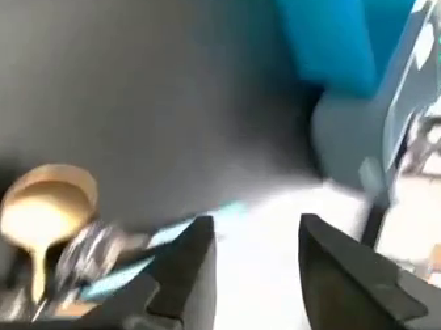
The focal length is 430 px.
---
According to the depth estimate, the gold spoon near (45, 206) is 0.186 m from the camera.
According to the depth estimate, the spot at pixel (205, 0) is 0.276 m from the camera.
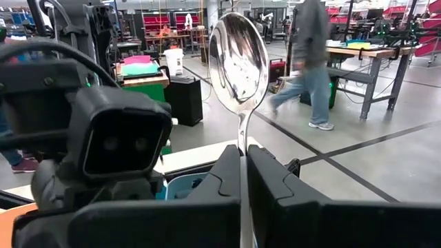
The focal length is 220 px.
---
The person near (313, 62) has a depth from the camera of 2.308 m.
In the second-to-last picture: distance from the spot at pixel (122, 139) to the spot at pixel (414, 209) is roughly 3.537 m
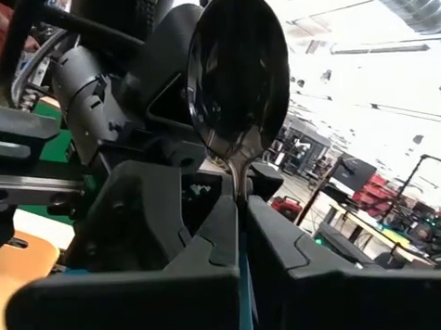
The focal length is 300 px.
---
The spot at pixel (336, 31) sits 4.501 m from the camera.
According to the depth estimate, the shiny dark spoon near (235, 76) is 0.107 m from the camera.
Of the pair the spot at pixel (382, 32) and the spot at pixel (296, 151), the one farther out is the spot at pixel (296, 151).
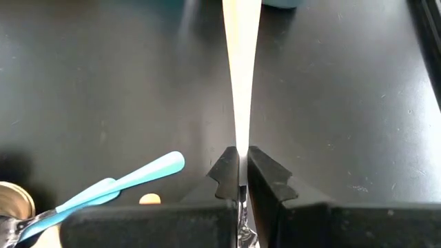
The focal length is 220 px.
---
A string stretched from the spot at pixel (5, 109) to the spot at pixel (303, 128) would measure 0.267 m.
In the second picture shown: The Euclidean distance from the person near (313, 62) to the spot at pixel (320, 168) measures 1.093 m.
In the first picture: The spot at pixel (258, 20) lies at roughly 0.327 m from the camera.
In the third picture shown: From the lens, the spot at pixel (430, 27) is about 3.067 m away.
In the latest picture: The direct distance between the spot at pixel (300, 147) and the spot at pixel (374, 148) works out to 0.087 m.
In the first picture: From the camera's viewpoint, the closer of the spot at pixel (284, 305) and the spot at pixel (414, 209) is the spot at pixel (284, 305).
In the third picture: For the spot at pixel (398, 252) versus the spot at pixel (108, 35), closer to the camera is the spot at pixel (108, 35).
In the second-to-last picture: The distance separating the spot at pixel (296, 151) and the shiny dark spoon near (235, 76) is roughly 4.873 m.
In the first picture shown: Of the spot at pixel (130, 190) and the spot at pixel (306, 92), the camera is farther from the spot at pixel (306, 92).
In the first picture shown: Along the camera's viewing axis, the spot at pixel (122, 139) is 0.234 m out.
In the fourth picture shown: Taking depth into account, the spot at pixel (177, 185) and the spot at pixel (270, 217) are 0.133 m apart.
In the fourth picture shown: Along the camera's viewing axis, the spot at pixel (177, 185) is 0.191 m out.
